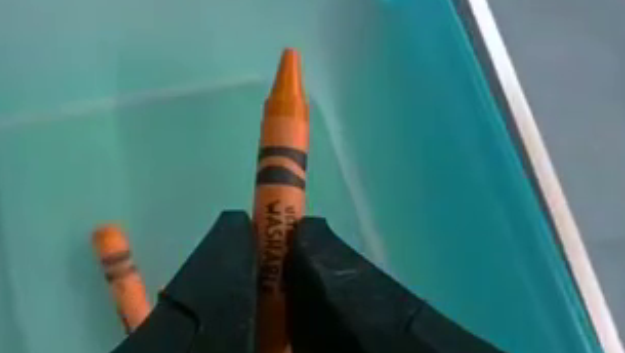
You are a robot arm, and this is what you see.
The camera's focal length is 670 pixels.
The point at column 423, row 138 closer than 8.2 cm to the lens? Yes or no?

No

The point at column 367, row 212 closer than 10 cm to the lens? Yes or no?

No

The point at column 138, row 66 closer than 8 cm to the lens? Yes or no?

No

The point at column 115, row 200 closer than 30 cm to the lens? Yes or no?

Yes

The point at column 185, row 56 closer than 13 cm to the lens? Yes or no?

No

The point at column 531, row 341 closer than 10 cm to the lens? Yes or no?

No

